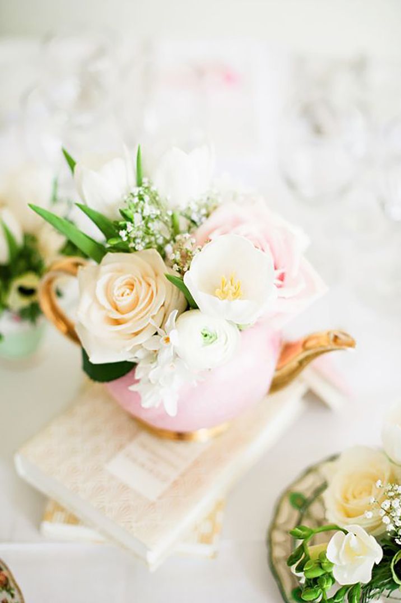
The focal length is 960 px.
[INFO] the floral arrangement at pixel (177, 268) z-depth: 24.4 inches.
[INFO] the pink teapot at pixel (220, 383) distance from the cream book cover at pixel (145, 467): 4.2 inches.
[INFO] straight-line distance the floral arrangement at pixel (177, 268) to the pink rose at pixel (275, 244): 2.7 inches.
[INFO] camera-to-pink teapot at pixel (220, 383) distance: 26.2 inches.
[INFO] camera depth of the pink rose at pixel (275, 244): 25.0 inches.
